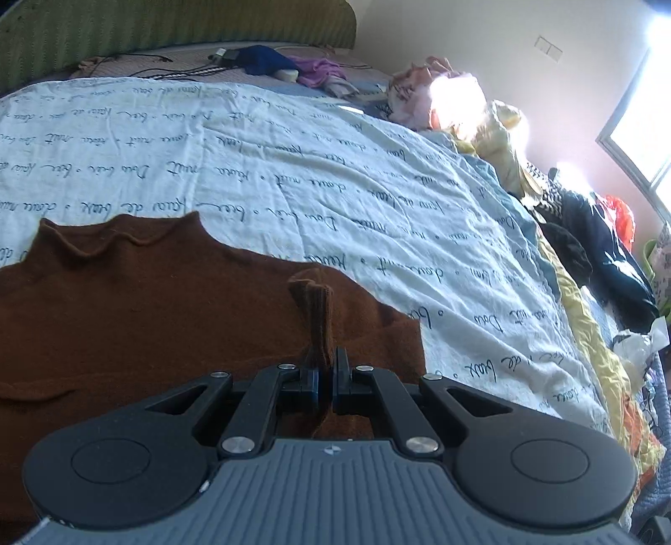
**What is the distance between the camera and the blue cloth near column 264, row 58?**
About 76.5 centimeters.

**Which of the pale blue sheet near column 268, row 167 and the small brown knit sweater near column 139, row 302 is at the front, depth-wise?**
The small brown knit sweater.

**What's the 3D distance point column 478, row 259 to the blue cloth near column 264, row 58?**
About 85.8 centimeters.

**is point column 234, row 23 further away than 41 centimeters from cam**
Yes.

